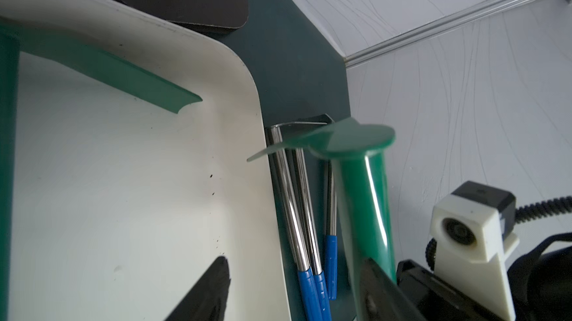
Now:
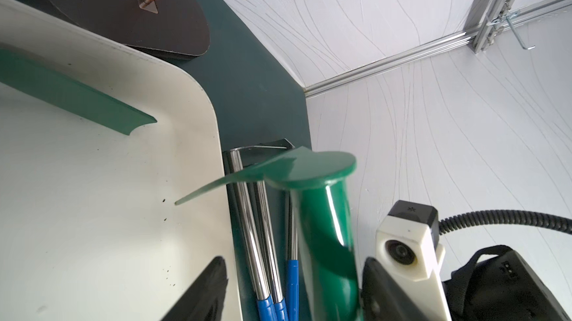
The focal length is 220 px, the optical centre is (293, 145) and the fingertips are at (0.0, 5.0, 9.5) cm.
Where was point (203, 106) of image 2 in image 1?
[245, 82]
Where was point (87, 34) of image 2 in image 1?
[133, 12]
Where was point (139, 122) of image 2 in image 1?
[186, 101]
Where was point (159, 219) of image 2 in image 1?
[207, 192]
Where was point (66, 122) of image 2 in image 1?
[122, 102]
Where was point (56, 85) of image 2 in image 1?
[111, 67]
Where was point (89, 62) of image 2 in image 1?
[138, 41]
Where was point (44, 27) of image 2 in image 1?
[94, 8]
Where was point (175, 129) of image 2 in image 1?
[220, 107]
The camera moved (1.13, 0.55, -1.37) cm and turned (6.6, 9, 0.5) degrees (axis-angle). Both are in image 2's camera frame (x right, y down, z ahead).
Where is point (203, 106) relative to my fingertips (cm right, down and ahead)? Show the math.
Same point in image 1: (245, 82)
Lens distortion: small
With the camera's turn undone = (245, 82) rotated by (-6.6, -9, -0.5) degrees = (209, 107)
Parallax in x = 209 - 203 = 6 px, too small to triangulate
Depth ≈ 25.0 cm
Right of the camera ≈ -10.2 cm
Down from the camera ≈ -4.1 cm
From the fingertips = (right, down, depth) - fingertips = (-10.2, -4.1, 25.0) - (0.0, 5.0, 9.5) = (-10.2, -9.1, 15.5) cm
Between the fingers? no
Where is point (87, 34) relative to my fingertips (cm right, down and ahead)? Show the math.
Same point in image 1: (133, 12)
Lens distortion: small
With the camera's turn undone = (133, 12) rotated by (-6.6, -9, -0.5) degrees = (85, 31)
Parallax in y = 31 - 34 = -3 px, too small to triangulate
Depth ≈ 16.0 cm
Right of the camera ≈ -15.1 cm
Down from the camera ≈ -7.6 cm
From the fingertips = (right, down, depth) - fingertips = (-15.1, -7.6, 16.0) - (0.0, 5.0, 9.5) = (-15.1, -12.6, 6.5) cm
Between the fingers? no
